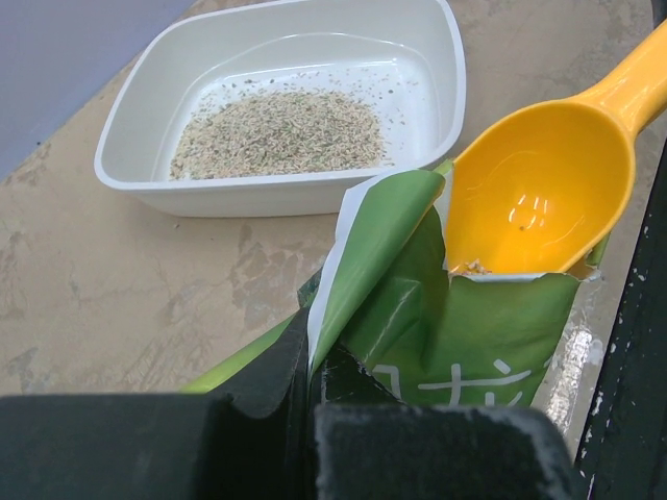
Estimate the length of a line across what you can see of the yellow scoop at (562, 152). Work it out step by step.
Real size: about 5.9 cm
Endpoints: (534, 105), (609, 231)
Apparent size = sqrt((609 - 534)^2 + (231 - 105)^2) = 147 px
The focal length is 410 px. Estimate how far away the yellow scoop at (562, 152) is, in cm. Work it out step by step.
Depth = focal length * real size / apparent size = 410 * 5.9 / 147 = 16.5 cm
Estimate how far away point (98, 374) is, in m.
0.365
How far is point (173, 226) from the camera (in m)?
0.438
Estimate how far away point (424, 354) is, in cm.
15.9
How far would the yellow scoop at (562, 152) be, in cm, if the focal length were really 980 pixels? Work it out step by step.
Depth = focal length * real size / apparent size = 980 * 5.9 / 147 = 39.3 cm
